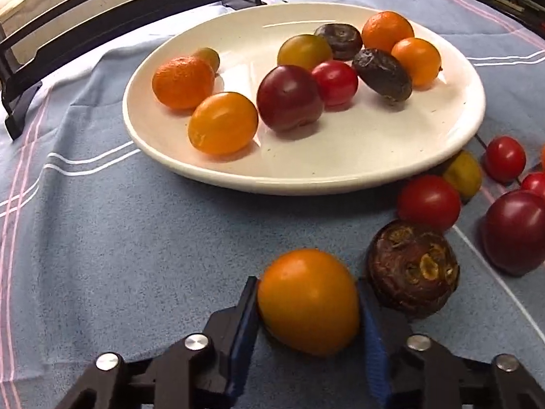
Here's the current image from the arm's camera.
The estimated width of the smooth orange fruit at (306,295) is 3 centimeters.
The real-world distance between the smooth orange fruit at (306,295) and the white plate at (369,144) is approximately 11 centimeters.
